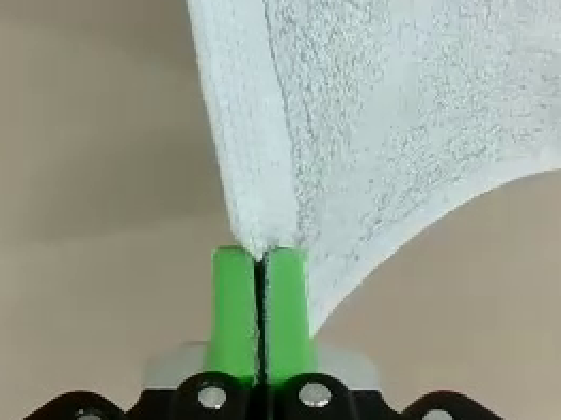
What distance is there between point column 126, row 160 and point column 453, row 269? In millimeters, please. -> Approx. 129mm.
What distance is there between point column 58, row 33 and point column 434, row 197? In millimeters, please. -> Approx. 131mm.
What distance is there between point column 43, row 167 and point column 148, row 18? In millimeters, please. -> Approx. 60mm.
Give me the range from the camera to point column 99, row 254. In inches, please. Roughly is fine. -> Approx. 10in.
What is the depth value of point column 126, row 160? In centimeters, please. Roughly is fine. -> Approx. 24cm.
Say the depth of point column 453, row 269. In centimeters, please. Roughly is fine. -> Approx. 29cm.
